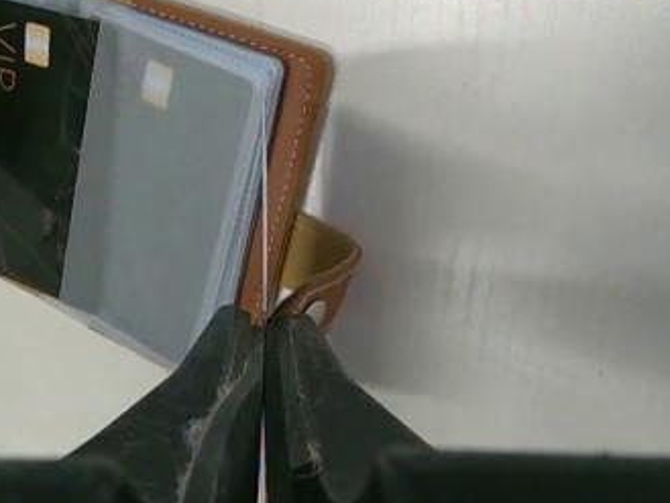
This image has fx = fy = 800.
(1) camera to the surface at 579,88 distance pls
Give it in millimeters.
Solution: 172 millimeters
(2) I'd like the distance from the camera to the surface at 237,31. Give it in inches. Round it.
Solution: 8 inches
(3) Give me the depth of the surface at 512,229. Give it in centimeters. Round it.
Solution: 19 centimeters
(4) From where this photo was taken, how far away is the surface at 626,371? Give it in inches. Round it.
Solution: 7 inches
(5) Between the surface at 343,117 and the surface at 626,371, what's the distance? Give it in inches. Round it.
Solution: 3 inches
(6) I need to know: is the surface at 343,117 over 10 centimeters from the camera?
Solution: Yep
